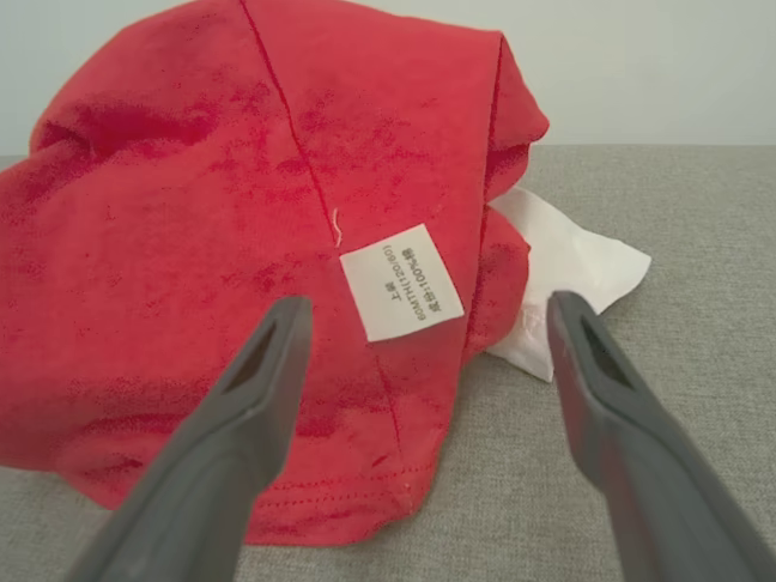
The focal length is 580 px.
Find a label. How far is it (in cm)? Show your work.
Pixel: (402, 280)
Opposite edges: (383, 240), (418, 330)
Size in pixels = sqrt((418 - 383)**2 + (330 - 240)**2) = 97 px
Actual size ~ 2.6 cm
Distance = focal length * actual size / size in pixels = 580 * 2.6 / 97 = 15.5 cm
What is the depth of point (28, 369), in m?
0.16
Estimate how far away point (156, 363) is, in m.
0.16
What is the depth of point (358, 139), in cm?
18.1
